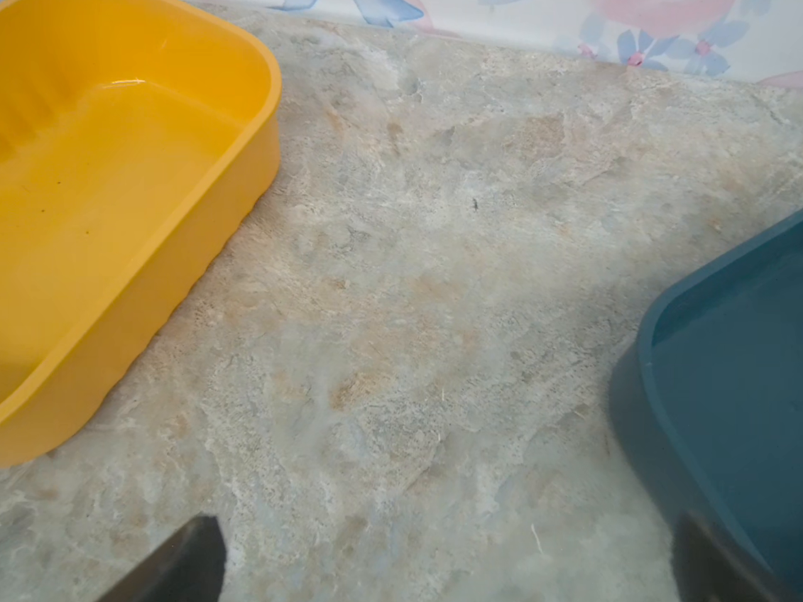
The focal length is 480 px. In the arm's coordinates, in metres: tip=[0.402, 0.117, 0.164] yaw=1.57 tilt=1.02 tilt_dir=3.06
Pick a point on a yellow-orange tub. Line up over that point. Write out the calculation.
Yellow-orange tub: at (33, 183)
Spot straight below the gripper: (403, 566)
Gap right in the picture ≈ -0.225 m
Gap up in the picture ≈ 0.182 m
Picture right, in the arm's axes = (cos(yaw), sin(yaw)) = (cos(1.57), sin(1.57)) = (0.001, 1.000)
Picture up, in the arm's axes = (-sin(yaw), cos(yaw)) = (-1.000, 0.001)
Move = gap right × picture right + gap up × picture up = -0.225 × (0.001, 1.000) + 0.182 × (-1.000, 0.001) = (-0.182, -0.225) m
Goal = tip + move = (0.402, 0.117) + (-0.182, -0.225) = (0.220, -0.108) m
Distance to move = √((-0.182)² + (-0.225)²) = 0.289 m
Lined up before moving (within 0.02 m)? 0.289 ≥ 0.02, so no
